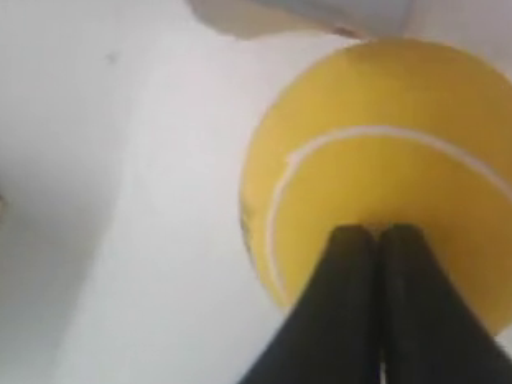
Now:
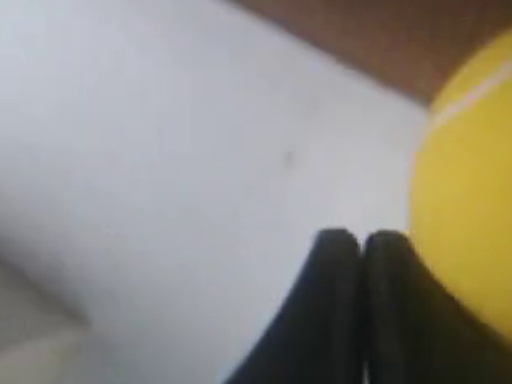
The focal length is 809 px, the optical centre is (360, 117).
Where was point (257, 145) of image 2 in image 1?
[101, 49]
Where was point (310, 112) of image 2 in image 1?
[134, 15]
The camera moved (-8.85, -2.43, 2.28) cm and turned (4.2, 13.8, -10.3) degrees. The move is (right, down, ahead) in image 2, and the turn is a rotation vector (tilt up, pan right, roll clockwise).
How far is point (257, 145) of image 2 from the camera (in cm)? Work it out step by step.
In image 1: (101, 49)
Lens distortion: small
Without the rotation = (101, 49) rotated by (-4.2, -13.8, 10.3) degrees = (-120, 35)
Disparity in x = -120 − 257 = -377 px
Pixels from centre = -120 − 360 = -480 px
Depth = (focal length × move right − pixels from centre × move ahead) / disparity = (809 × (-8.85) − (-480) × 2.28) / (-377) = (-7159.65 − (-1094.4)) / (-377) = -6065.25 / (-377) = 16.1 cm
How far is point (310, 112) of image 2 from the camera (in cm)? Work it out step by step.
In image 1: (134, 15)
Lens distortion: small
Without the rotation = (134, 15) rotated by (-4.2, -13.8, 10.3) degrees = (-72, 7)
Disparity in x = -72 − 310 = -382 px
Pixels from centre = -72 − 360 = -432 px
Depth = (focal length × move right − pixels from centre × move ahead) / disparity = (809 × (-8.85) − (-432) × 2.28) / (-382) = (-7159.65 − (-984.96)) / (-382) = -6174.69 / (-382) = 16.2 cm
